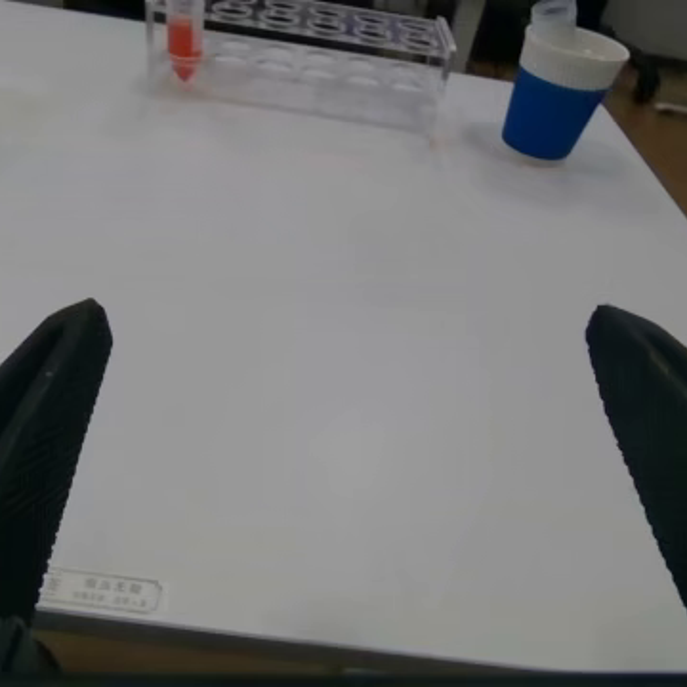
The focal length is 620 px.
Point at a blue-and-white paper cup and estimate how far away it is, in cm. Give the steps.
Position in the image: (571, 58)
Edges: (515, 83), (597, 102)
Size in the image = √((597 − 515)² + (102 − 83)²) = 84 px
Physical size ≈ 6.3 cm
Distance = focal length × physical size / size in the image = 620 × 6.3 / 84 = 46.5 cm
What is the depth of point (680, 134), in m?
2.608
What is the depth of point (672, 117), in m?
2.748
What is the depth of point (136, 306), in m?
0.326
